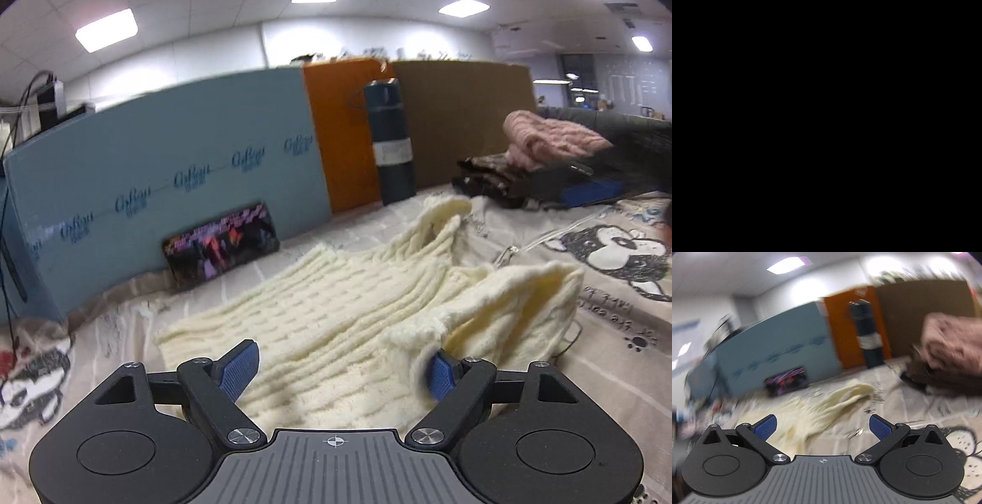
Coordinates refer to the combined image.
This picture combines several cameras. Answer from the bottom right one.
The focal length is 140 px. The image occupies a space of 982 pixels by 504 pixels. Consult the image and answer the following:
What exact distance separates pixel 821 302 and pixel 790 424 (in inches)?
15.30

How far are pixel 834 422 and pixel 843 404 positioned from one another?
37mm

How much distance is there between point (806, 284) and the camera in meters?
3.319

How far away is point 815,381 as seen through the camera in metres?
0.520

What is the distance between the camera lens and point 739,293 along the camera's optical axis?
2.801 meters

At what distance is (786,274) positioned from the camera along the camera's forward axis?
2912 mm

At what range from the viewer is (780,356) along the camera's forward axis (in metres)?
0.487

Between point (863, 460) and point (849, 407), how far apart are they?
9.19 inches

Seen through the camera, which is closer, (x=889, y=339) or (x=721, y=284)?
(x=889, y=339)

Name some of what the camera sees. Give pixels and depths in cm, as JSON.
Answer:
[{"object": "sleeve", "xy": [830, 409], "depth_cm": 27.4}]

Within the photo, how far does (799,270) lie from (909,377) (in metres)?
4.000

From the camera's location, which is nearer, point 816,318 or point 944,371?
point 944,371

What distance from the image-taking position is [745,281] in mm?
2380

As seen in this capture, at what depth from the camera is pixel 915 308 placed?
0.374 metres

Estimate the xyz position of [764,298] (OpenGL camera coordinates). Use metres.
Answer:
(-1.783, 2.535, -3.711)

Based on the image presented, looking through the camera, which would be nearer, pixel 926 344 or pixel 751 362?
pixel 926 344

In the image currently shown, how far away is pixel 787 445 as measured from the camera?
0.731 ft

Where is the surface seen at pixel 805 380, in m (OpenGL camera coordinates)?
(-0.058, 0.000, -0.500)
